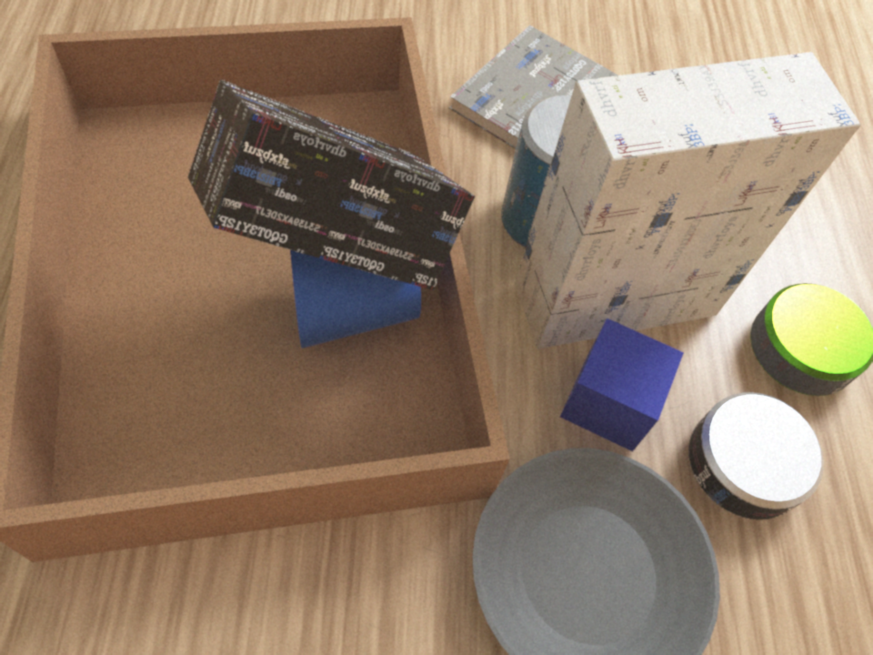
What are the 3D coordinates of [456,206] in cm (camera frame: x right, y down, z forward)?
(1.3, -7.6, 49.3)

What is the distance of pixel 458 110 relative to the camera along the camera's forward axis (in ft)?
2.36

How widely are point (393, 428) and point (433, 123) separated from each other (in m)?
0.24

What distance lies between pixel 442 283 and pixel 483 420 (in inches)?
5.46

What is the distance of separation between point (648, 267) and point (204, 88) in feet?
1.36

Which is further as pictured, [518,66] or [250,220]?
[518,66]

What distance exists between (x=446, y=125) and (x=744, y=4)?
0.38 metres

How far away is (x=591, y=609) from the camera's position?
1.663ft

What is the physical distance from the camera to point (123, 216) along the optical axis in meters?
0.63

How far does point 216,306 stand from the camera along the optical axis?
0.60 metres

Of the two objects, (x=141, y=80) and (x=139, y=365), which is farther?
(x=141, y=80)

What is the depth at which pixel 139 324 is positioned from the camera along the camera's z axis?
1.919 ft

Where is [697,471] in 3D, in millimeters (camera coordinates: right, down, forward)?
(183, 101, 553)

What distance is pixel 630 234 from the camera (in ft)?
1.61

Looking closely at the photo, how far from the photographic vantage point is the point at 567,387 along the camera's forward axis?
1.936ft

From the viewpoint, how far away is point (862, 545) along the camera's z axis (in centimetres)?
54.7
